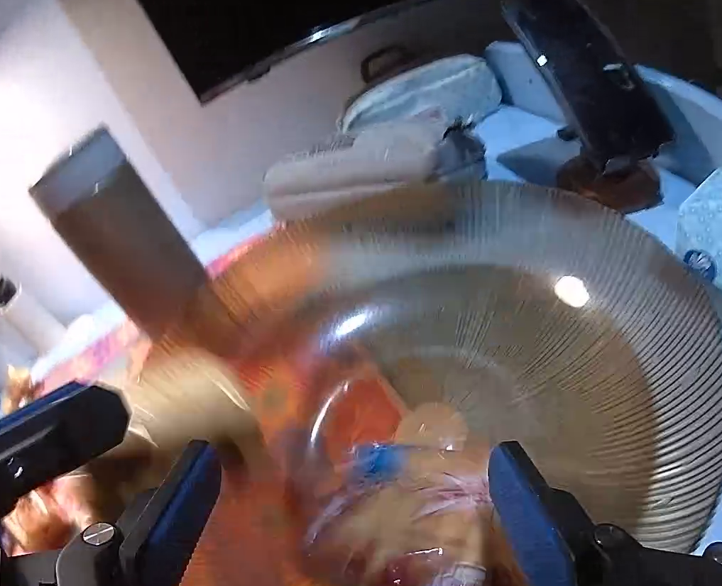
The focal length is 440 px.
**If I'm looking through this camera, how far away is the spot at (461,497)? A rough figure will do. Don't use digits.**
one hundred eighty-three millimetres

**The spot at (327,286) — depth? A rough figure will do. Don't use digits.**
two hundred eighty-four millimetres

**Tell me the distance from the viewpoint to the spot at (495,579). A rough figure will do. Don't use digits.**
one hundred forty-four millimetres

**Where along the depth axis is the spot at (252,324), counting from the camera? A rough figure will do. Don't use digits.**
two hundred sixty-four millimetres

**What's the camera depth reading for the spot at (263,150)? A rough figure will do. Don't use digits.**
five hundred twenty-nine millimetres

